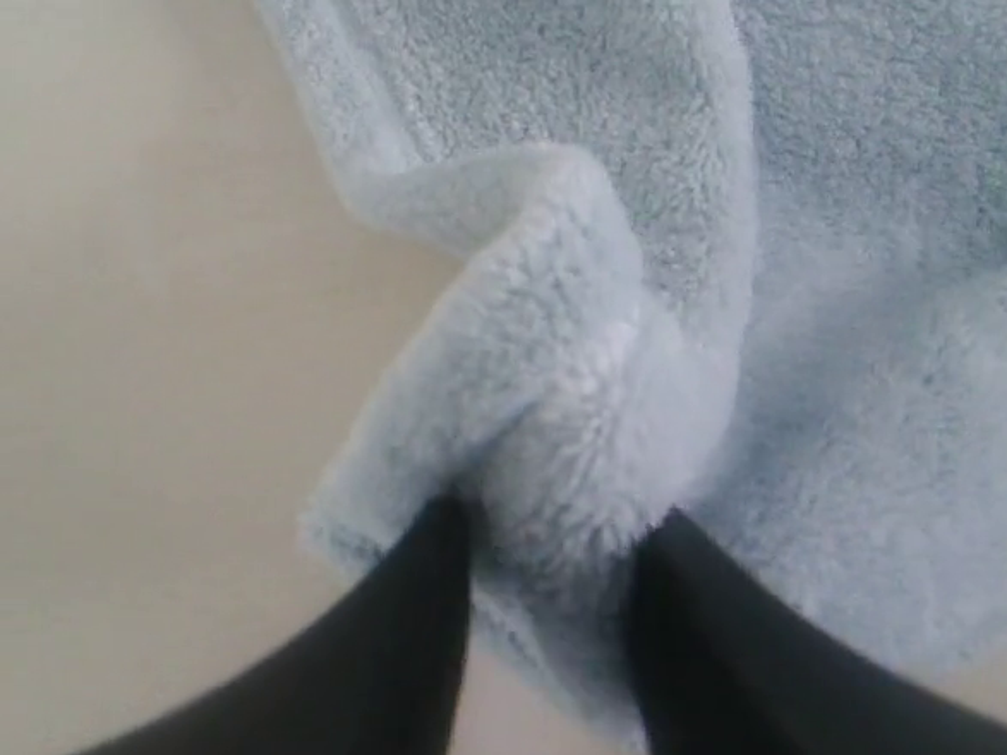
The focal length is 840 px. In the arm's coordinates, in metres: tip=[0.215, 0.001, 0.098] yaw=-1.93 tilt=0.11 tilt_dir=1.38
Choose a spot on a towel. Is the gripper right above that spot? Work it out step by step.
Towel: at (776, 241)
Where the gripper would land: (557, 598)
Error right in the picture ≈ 0.041 m
Error up in the picture ≈ 0.029 m
Picture right, in the arm's axes = (cos(yaw), sin(yaw)) = (cos(-1.93), sin(-1.93)) = (-0.352, -0.936)
Picture up, in the arm's axes = (-sin(yaw), cos(yaw)) = (0.936, -0.352)
Move = error right * picture right + error up * picture up = 0.041 * (-0.352, -0.936) + 0.029 * (0.936, -0.352) = (0.013, -0.049) m
Target = tip + move = (0.215, 0.001) + (0.013, -0.049) = (0.228, -0.048) m
Distance to move = sqrt(0.013^2 + (-0.049)^2) = 0.051 m
Lined up (within 0.02 m)? 0.051 >= 0.02, so no
